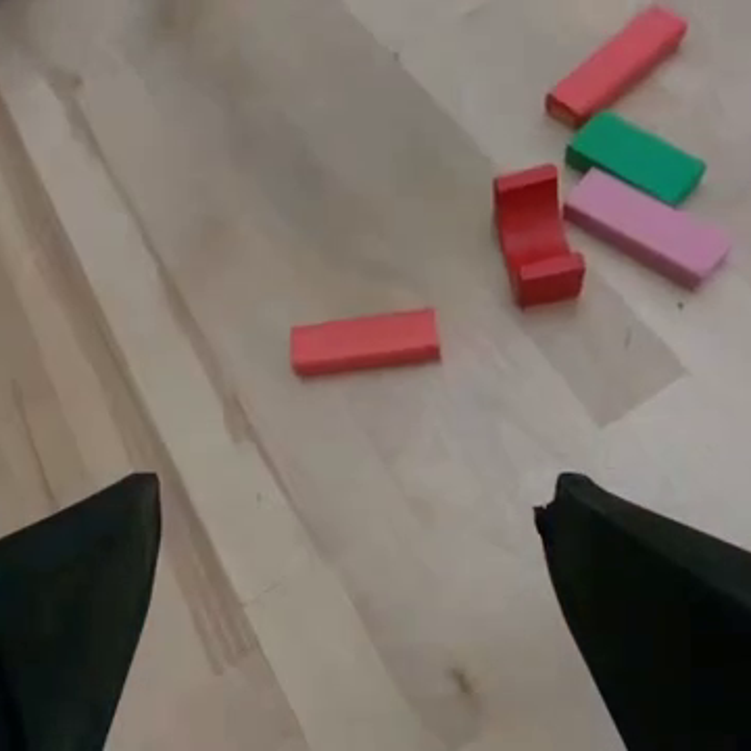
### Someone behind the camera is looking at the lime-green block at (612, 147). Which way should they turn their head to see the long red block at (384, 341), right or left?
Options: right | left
left

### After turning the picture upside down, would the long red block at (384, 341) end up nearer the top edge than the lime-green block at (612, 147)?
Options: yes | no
yes

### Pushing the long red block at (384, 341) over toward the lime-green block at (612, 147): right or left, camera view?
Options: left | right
right

